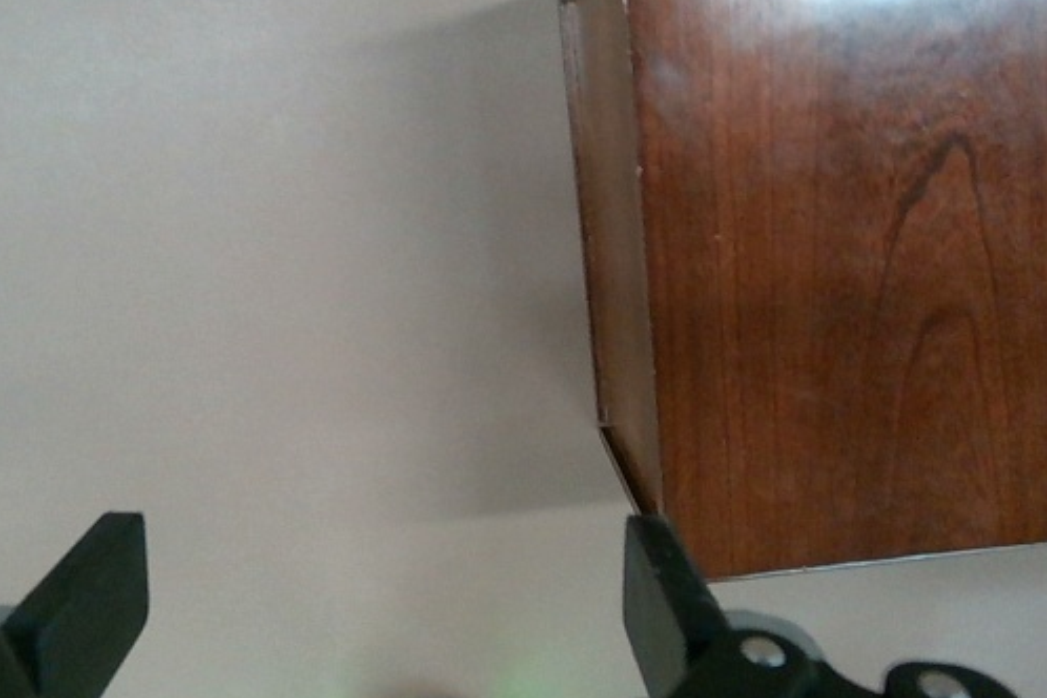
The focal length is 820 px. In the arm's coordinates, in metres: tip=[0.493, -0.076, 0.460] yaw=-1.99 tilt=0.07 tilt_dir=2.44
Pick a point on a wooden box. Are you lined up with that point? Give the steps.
Wooden box: at (837, 110)
Where the gripper would land: (434, 238)
Error right in the image ≈ 0.204 m
Error up in the image ≈ 0.091 m
Image right, in the arm's axes = (cos(yaw), sin(yaw)) = (cos(-1.99), sin(-1.99)) = (-0.407, -0.913)
Image up, in the arm's axes = (-sin(yaw), cos(yaw)) = (0.913, -0.407)
Move = error right × image right + error up × image up = 0.204 × (-0.407, -0.913) + 0.091 × (0.913, -0.407) = (0.000, -0.223) m
Target = tip + move = (0.493, -0.076) + (0.000, -0.223) = (0.493, -0.299) m
Length of the move = √(0.000² + (-0.223)²) = 0.223 m
Lined up (within 0.02 m)? 0.223 ≥ 0.02, so no
